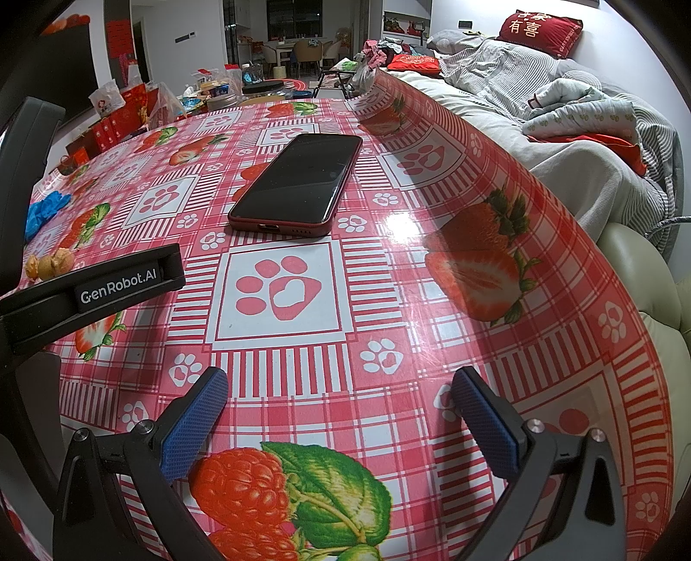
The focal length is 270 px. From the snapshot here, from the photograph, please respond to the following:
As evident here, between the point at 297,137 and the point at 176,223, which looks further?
the point at 297,137

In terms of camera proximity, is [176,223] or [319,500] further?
[176,223]

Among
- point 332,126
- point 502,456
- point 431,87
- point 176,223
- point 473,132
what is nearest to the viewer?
point 502,456

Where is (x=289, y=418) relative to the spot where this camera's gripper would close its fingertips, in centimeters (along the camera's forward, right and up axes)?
(0.3, -2.8, -3.2)

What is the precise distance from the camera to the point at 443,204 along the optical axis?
0.755ft

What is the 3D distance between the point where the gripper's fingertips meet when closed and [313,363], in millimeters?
29

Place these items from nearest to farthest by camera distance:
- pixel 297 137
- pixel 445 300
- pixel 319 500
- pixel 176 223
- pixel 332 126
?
pixel 319 500 < pixel 445 300 < pixel 176 223 < pixel 297 137 < pixel 332 126

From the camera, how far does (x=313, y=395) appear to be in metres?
0.14

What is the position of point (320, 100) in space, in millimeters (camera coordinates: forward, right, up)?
(501, -43, 455)

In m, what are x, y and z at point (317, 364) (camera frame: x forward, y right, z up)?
(0.153, -0.013, -0.041)

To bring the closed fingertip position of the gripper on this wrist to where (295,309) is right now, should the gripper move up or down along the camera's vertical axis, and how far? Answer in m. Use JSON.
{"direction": "up", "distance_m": 0.026}

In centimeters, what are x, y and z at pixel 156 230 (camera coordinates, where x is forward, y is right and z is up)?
(22.8, -19.5, 6.8)

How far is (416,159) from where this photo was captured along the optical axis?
283 millimetres

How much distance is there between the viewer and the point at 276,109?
463mm

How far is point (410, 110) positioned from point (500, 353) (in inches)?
14.35

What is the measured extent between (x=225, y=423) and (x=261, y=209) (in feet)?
0.58

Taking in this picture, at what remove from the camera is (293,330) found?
16.6 cm

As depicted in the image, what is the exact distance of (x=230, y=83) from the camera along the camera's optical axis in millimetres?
648

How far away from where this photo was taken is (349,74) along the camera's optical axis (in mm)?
2068

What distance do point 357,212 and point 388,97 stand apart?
0.35 m

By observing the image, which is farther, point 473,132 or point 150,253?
point 473,132

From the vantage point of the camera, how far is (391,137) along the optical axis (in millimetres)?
333

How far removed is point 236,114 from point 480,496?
2.313ft

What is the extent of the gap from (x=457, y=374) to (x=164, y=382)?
179 millimetres

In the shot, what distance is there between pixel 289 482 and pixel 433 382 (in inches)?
3.89

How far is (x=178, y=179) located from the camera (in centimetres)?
29.3

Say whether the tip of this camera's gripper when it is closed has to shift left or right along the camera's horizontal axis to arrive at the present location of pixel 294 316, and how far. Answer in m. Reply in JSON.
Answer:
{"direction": "left", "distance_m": 0.030}
